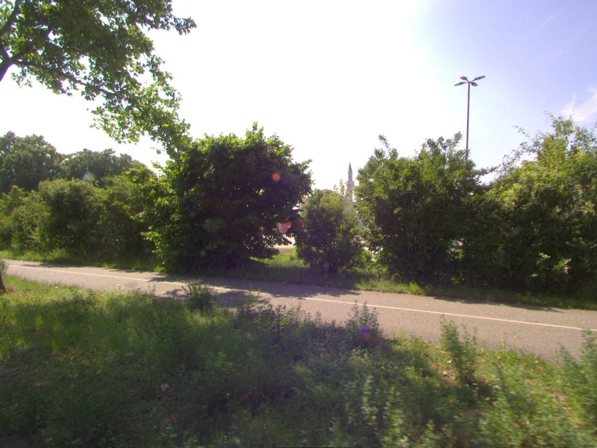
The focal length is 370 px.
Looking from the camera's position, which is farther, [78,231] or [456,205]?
[78,231]

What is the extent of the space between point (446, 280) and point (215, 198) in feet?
26.7

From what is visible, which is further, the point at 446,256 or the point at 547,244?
the point at 446,256

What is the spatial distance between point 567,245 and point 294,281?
678cm

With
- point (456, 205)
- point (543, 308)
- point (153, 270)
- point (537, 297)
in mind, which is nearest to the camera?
point (543, 308)

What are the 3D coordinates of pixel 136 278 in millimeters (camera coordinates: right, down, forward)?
(-5187, 1669, 11941)

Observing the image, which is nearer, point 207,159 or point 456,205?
point 456,205

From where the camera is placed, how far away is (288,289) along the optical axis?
951 cm

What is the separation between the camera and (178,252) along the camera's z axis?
41.7ft

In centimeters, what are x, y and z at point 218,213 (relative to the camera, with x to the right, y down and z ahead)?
(-301, -38, 1397)

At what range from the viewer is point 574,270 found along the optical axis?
774 cm

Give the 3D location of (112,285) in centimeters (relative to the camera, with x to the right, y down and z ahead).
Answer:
(-518, 164, 1043)

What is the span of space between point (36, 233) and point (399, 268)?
21.2 metres

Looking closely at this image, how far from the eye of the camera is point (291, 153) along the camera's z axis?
46.1 feet

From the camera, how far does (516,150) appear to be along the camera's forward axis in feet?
26.0

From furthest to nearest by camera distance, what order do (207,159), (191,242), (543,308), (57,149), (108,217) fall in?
1. (57,149)
2. (108,217)
3. (191,242)
4. (207,159)
5. (543,308)

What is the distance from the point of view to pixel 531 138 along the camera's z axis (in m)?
8.17

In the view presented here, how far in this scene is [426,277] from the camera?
402 inches

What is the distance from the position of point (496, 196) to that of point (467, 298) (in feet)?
8.77

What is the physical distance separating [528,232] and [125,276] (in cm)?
1194

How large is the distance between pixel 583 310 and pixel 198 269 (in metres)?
11.1

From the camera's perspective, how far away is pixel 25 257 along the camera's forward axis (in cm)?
2042

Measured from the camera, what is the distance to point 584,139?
7787 millimetres
